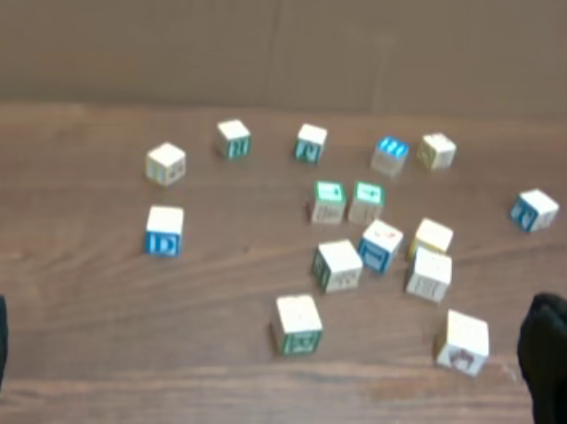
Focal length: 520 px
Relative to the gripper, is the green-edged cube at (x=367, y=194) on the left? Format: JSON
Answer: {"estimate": false}
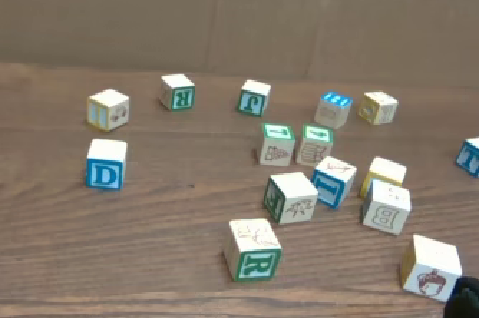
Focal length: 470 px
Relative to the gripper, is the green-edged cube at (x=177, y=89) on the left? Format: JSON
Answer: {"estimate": true}
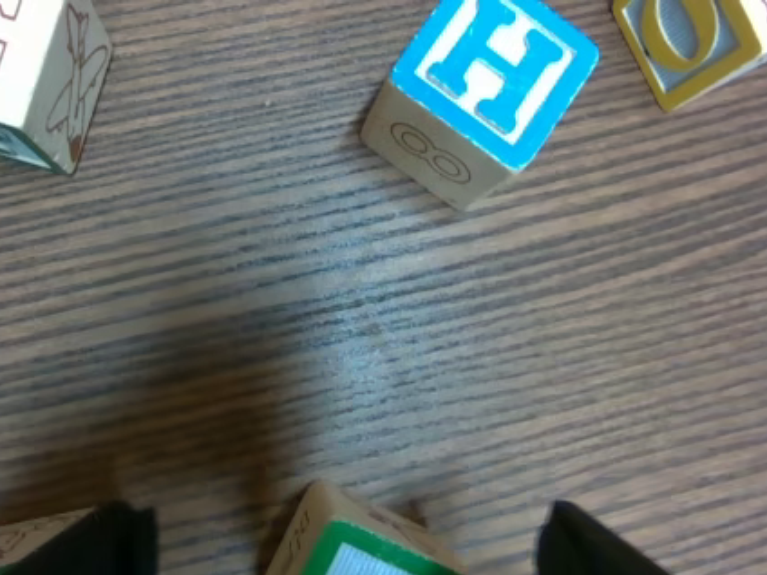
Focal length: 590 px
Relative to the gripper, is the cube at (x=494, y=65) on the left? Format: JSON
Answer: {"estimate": false}
